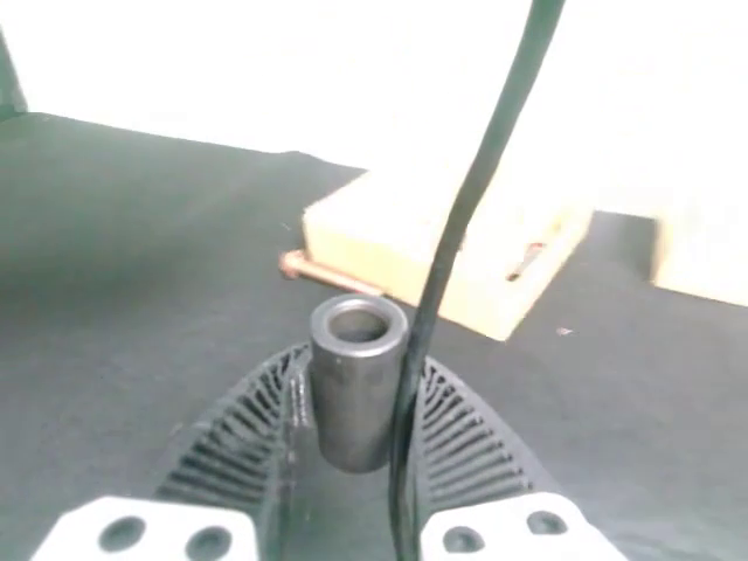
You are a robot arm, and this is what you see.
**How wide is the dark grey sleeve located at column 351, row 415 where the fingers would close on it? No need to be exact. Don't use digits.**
two centimetres

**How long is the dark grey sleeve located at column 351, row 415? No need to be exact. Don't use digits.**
four centimetres

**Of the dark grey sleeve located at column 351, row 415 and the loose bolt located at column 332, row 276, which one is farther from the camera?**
the loose bolt

